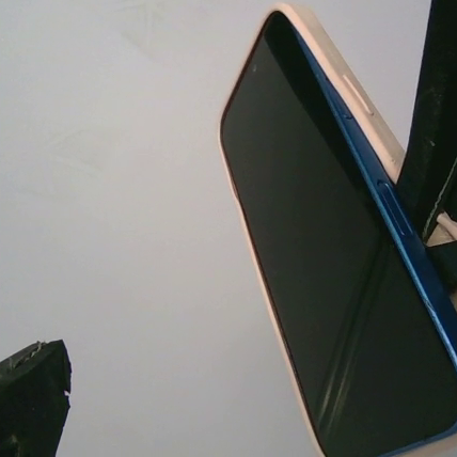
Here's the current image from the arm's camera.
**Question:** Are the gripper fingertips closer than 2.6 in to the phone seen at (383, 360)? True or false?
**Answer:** True

